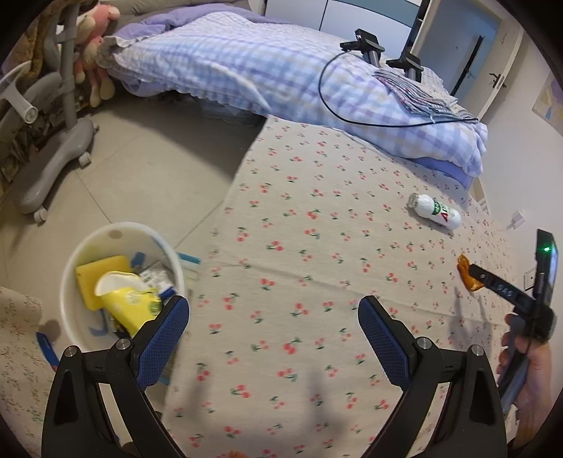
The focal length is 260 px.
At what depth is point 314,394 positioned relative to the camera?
172 mm

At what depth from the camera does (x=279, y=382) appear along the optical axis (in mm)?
176

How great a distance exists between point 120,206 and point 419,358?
81.4 cm

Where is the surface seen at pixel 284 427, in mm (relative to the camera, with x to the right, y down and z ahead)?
(9, 180, 152)

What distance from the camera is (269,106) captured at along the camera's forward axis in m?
0.486

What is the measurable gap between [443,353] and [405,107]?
1.517 ft

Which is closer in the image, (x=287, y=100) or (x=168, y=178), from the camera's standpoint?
(x=287, y=100)

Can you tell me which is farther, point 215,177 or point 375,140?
point 215,177

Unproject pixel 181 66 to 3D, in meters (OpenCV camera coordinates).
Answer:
(-0.322, -0.589, 0.522)

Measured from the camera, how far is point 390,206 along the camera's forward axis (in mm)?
310

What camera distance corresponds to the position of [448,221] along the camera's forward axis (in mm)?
290

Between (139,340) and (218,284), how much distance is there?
162 millimetres

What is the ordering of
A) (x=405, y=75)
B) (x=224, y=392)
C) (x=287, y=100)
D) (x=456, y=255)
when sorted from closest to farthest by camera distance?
(x=224, y=392)
(x=456, y=255)
(x=287, y=100)
(x=405, y=75)

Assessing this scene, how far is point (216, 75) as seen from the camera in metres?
0.488

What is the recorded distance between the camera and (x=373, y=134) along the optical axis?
373mm

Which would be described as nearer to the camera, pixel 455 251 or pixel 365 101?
pixel 455 251

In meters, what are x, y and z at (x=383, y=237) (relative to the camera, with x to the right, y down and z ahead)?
(0.150, -0.002, 0.277)

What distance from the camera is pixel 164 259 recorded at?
281mm

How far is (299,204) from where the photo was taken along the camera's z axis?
0.930ft

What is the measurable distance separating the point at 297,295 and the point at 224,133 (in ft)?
2.765

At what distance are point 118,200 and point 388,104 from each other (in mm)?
843

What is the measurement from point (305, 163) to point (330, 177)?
0.046 metres

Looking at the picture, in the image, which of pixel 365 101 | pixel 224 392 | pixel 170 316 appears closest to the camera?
pixel 170 316
